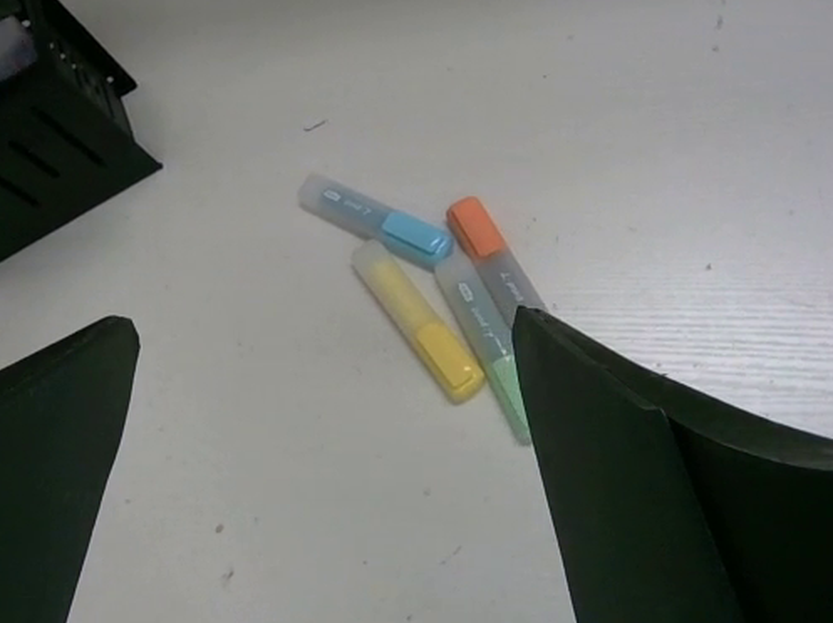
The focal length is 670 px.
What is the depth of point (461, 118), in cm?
46.7
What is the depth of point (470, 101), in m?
0.470
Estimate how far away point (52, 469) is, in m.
0.106
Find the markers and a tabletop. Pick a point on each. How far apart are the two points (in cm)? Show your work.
Markers: at (414, 322), depth ≈ 40.0 cm
Tabletop: at (679, 86), depth ≈ 42.5 cm
Difference across the image ≈ 22.9 cm
Depth difference = 42.5 − 40.0 = 2.5 cm
Distance = √(difference across the image² + depth difference²) = √(22.9² + 2.5²) = 23.0 cm
